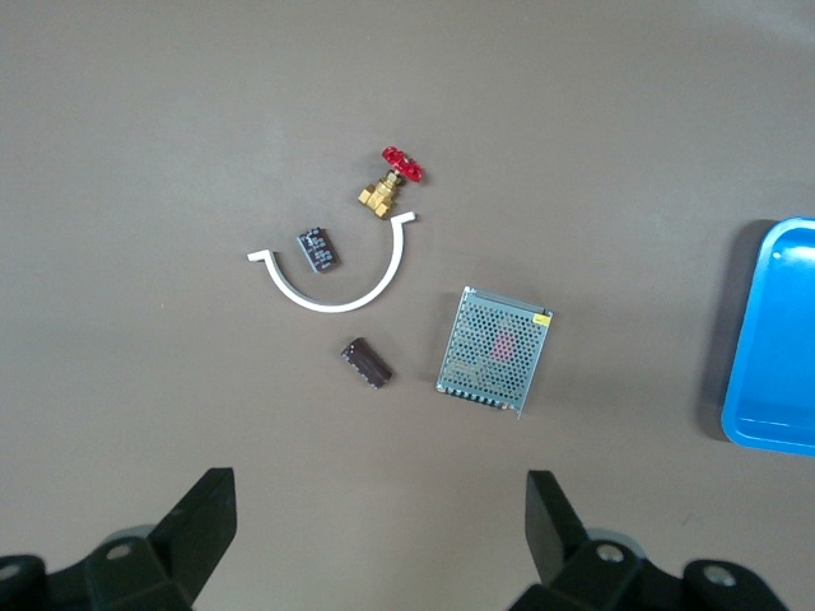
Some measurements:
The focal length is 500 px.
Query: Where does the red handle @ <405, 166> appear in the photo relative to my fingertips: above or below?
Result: Above.
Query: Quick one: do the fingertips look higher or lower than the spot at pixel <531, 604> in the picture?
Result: Higher.
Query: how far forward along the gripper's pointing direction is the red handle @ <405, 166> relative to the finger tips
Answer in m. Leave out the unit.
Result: 0.386
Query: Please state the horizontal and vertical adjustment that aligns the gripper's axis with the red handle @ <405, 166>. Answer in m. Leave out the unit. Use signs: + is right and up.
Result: (0.003, 0.185)
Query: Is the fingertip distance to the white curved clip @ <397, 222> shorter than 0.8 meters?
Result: Yep.
